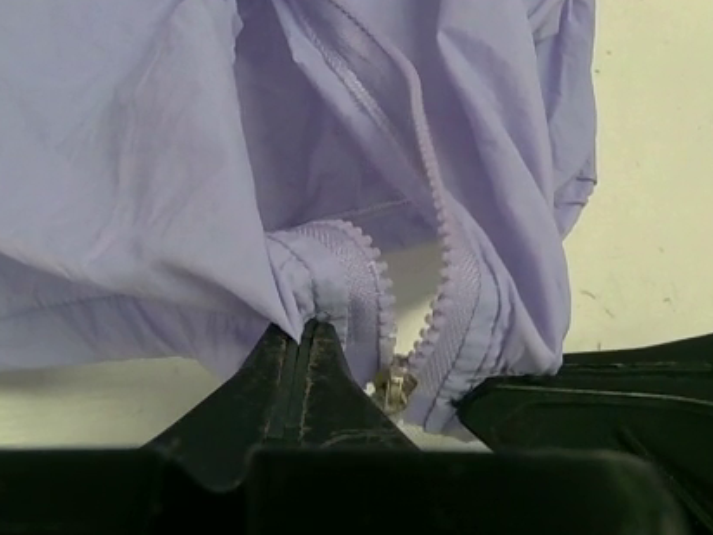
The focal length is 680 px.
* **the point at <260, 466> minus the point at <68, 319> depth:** -22 cm
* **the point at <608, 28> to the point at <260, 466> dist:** 54 cm
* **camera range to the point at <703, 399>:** 15 cm
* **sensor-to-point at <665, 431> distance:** 16 cm
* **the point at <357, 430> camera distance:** 9 cm
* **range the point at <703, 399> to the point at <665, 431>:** 1 cm
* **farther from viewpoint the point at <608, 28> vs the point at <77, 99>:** the point at <608, 28>
